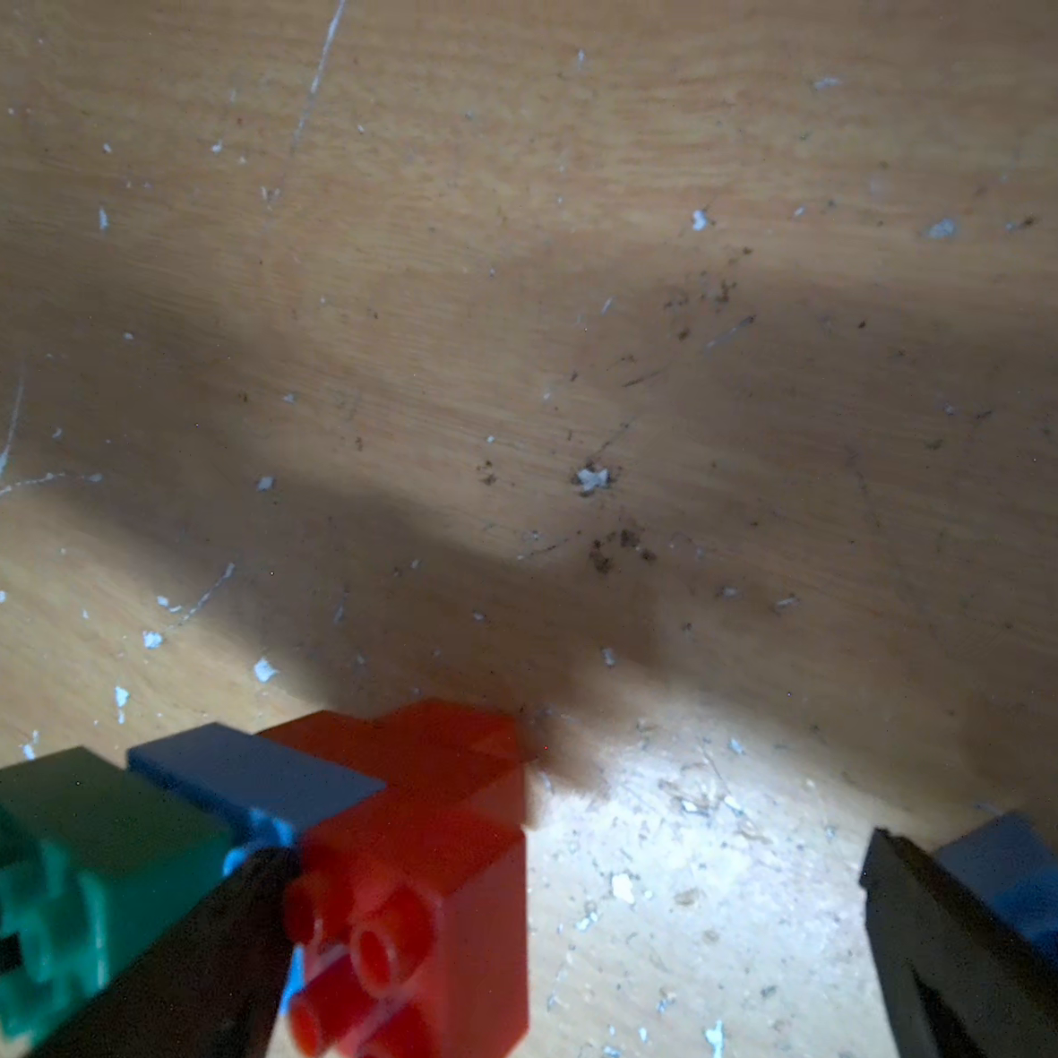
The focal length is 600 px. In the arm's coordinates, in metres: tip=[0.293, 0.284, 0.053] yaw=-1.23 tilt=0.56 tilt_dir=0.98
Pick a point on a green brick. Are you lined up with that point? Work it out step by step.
Green brick: at (82, 853)
Where the gripper would land: (637, 768)
Gap right in the picture ≈ -0.071 m
Gap up in the picture ≈ 0.003 m
Picture right, in the arm's axes = (cos(yaw), sin(yaw)) = (cos(-1.23), sin(-1.23)) = (0.334, -0.942)
Picture up, in the arm's axes = (-sin(yaw), cos(yaw)) = (0.942, 0.334)
Move = gap right * picture right + gap up * picture up = -0.071 * (0.334, -0.942) + 0.003 * (0.942, 0.334) = (-0.021, 0.068) m
Target = tip + move = (0.293, 0.284) + (-0.021, 0.068) = (0.272, 0.352) m
Distance to move = sqrt((-0.021)^2 + 0.068^2) = 0.071 m
Lined up (within 0.02 m)? 0.071 >= 0.02, so no
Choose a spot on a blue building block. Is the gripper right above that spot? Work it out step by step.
Blue building block: at (1002, 860)
Where the gripper would land: (637, 768)
Gap right in the picture ≈ 0.067 m
Gap up in the picture ≈ -0.002 m
Picture right, in the arm's axes = (cos(yaw), sin(yaw)) = (cos(-1.23), sin(-1.23)) = (0.334, -0.942)
Picture up, in the arm's axes = (-sin(yaw), cos(yaw)) = (0.942, 0.334)
Move = gap right * picture right + gap up * picture up = 0.067 * (0.334, -0.942) + (-0.002) * (0.942, 0.334) = (0.020, -0.064) m
Target = tip + move = (0.293, 0.284) + (0.020, -0.064) = (0.313, 0.220) m
Distance to move = sqrt(0.020^2 + (-0.064)^2) = 0.067 m
Lined up (within 0.02 m)? 0.067 >= 0.02, so no
